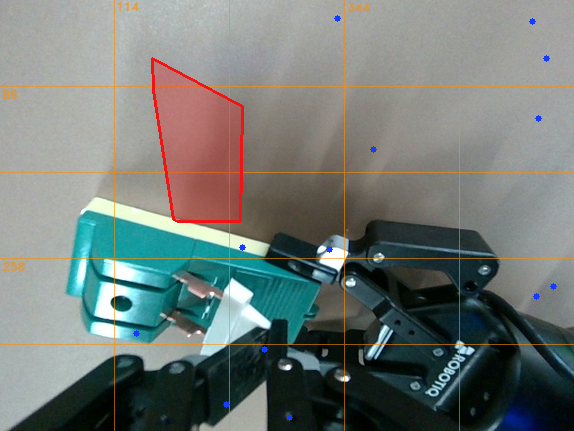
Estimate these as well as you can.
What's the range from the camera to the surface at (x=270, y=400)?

3.7 inches.

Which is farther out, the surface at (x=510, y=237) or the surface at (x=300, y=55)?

The surface at (x=510, y=237).

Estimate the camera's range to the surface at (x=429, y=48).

6.5 inches.

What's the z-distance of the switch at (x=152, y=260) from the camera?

5.7 inches.

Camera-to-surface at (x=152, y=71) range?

6.0 inches.

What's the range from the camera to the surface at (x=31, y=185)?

6.5 inches.

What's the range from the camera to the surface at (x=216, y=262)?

6.2 inches.

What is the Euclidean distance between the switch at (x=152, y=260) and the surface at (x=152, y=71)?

3.3 inches.

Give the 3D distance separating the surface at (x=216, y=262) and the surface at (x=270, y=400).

3.0 inches.

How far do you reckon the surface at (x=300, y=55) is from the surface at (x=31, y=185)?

5.6 inches.

